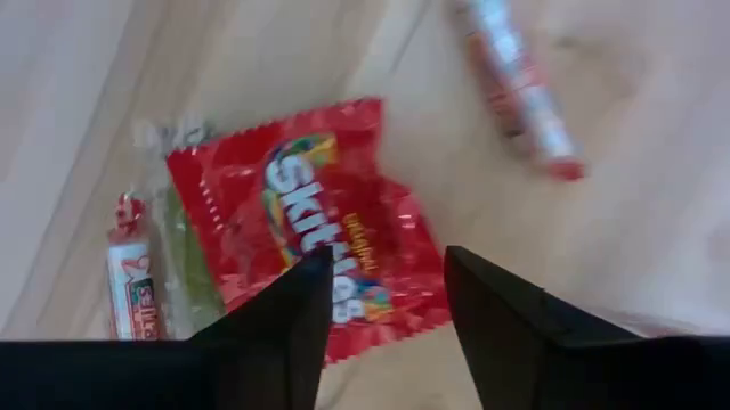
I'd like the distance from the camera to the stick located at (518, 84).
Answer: 118 millimeters.
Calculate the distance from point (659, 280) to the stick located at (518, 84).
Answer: 85 millimeters.
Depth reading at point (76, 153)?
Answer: 115 millimeters.
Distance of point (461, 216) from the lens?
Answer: 123 millimeters.
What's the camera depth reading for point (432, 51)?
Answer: 116 millimeters.
